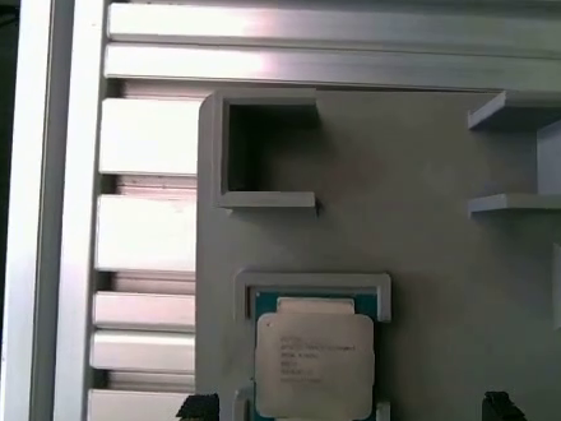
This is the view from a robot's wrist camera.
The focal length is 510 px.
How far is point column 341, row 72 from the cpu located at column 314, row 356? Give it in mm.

113 mm.

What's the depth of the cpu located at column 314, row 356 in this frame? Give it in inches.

7.3 in.

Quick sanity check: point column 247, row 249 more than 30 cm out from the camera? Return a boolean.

False

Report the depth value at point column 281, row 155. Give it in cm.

20.1 cm.

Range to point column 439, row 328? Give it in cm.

19.4 cm.

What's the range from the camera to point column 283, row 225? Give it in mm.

200 mm.

